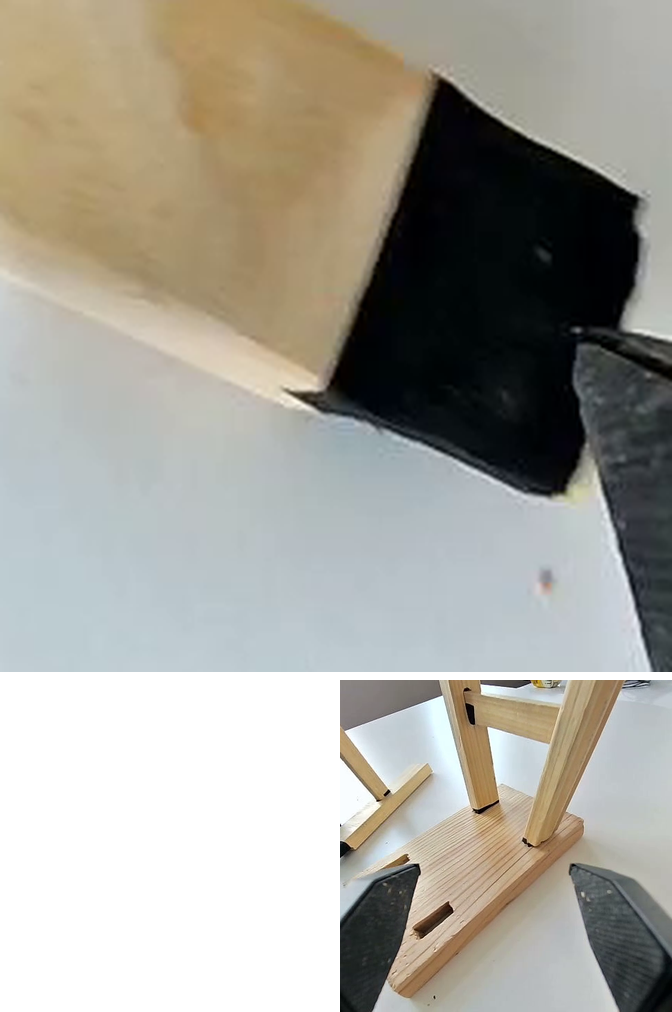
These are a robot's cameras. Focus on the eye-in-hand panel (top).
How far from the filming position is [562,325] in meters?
0.116

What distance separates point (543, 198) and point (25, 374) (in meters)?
0.066

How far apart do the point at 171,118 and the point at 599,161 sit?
0.068 m

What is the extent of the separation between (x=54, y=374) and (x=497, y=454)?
0.171 feet

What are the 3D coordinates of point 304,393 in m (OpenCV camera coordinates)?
(-0.004, 0.007, 0.108)

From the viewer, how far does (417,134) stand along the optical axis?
0.362 feet

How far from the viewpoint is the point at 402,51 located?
129 mm

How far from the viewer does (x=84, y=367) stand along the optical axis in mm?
109

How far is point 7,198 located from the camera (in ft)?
0.295

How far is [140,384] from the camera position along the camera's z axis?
0.363 ft

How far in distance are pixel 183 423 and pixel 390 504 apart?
2.8 cm

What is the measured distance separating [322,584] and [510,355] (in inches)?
1.43

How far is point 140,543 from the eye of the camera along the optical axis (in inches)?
4.28

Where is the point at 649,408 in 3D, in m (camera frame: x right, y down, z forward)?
(0.028, 0.006, 0.087)

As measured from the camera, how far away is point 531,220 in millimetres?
115

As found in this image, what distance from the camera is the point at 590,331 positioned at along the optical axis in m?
0.113

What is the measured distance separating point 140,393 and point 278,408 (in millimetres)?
18

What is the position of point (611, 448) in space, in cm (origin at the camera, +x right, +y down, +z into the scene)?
(2.7, 1.1, 9.8)
